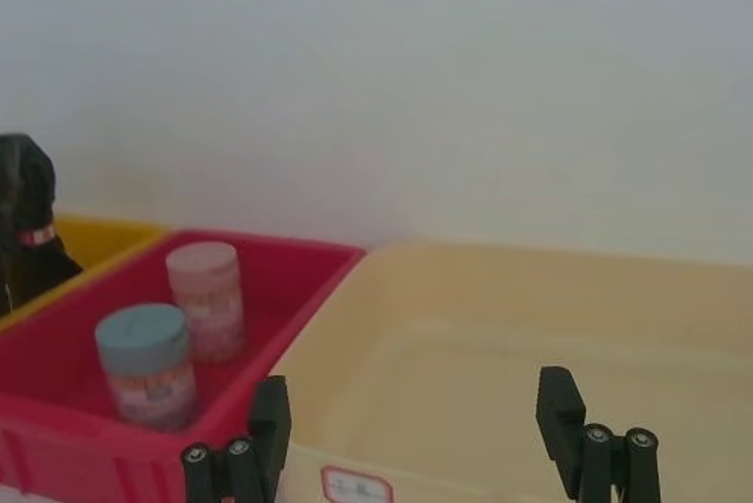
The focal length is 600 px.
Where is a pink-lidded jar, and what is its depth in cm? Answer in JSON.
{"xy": [202, 268], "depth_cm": 41.6}
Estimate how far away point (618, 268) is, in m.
0.432
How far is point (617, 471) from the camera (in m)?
0.143
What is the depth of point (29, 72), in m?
0.518
